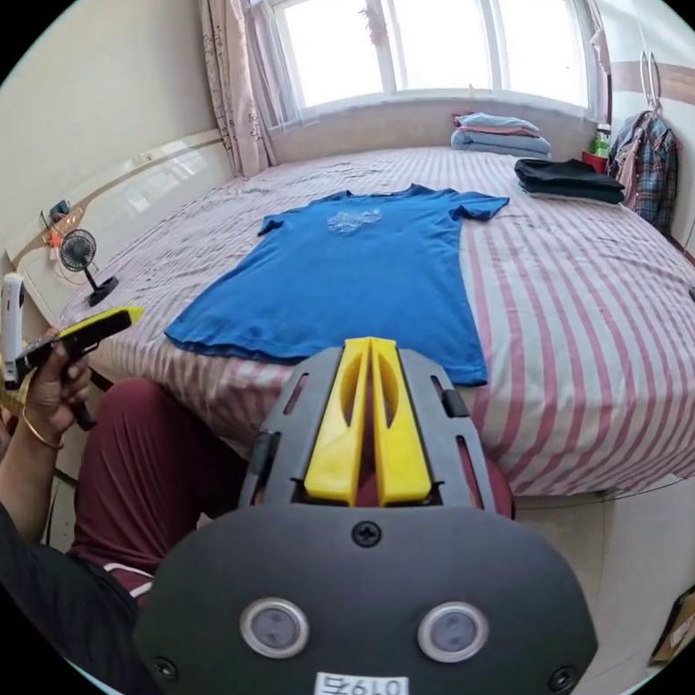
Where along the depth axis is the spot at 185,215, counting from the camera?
In camera coordinates, the spot at 185,215 has a depth of 1.68m.

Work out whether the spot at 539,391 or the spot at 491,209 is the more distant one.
Checking the spot at 539,391 against the spot at 491,209, the farther from the camera turns out to be the spot at 491,209.

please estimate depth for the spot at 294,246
Looking through the camera, the spot at 294,246 is about 0.67m away.

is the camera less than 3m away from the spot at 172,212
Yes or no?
Yes

